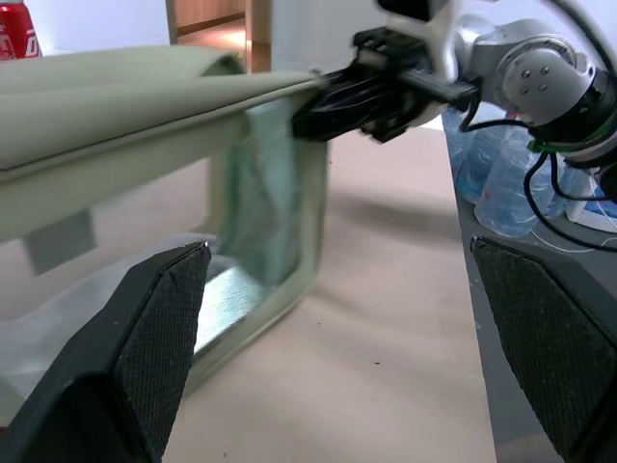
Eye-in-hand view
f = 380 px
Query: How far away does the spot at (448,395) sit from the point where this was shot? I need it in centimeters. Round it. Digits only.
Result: 22
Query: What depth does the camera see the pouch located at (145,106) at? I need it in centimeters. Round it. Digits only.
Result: 13
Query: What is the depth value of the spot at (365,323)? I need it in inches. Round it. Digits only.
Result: 10
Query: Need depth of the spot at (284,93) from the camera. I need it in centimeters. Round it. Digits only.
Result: 18
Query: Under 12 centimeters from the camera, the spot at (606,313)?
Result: yes
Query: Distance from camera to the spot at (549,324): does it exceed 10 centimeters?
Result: no
